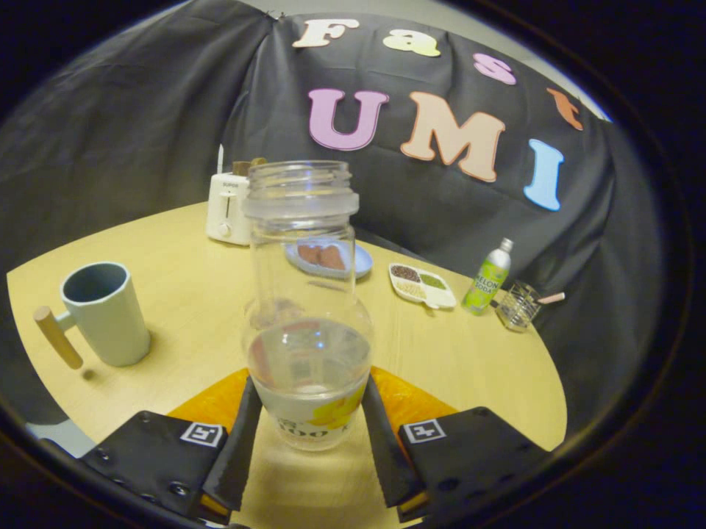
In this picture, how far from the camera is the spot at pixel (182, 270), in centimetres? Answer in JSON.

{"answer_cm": 34.1}

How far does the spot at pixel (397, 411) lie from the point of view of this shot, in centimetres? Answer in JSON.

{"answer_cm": 8.8}

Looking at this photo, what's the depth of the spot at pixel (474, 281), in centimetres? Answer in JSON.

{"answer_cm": 46.4}

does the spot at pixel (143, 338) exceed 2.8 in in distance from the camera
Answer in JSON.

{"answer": true}

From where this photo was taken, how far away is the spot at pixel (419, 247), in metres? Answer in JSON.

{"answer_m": 0.829}

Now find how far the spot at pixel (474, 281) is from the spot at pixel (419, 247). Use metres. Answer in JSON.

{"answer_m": 0.379}

